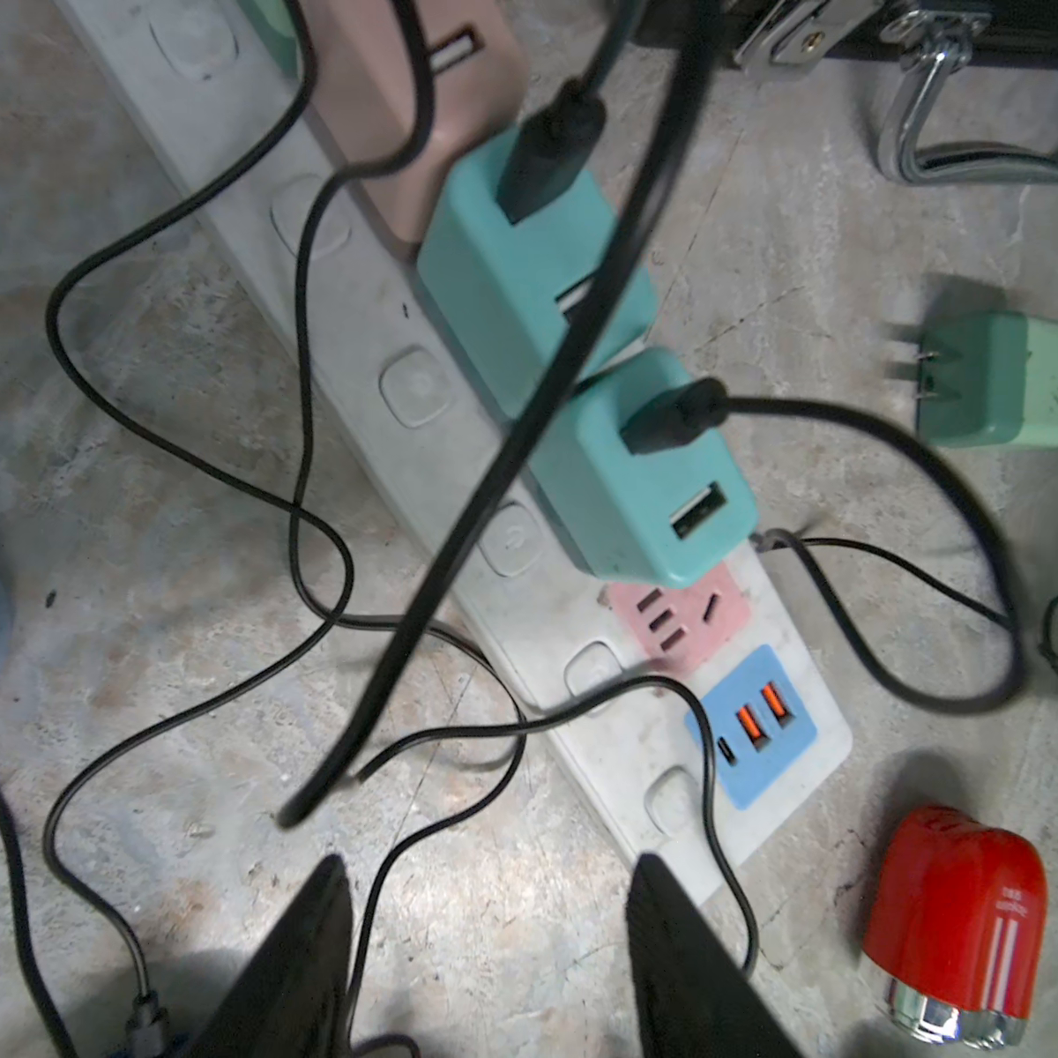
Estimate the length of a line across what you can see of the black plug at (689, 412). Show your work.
Actual size ≈ 2.0 cm
Edges: (623, 441), (727, 396)
Size in the image = sqrt((727 - 623)^2 + (441 - 396)^2) = 113 px
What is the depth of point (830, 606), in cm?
21.3
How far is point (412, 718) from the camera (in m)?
0.177
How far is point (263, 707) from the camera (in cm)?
16.6
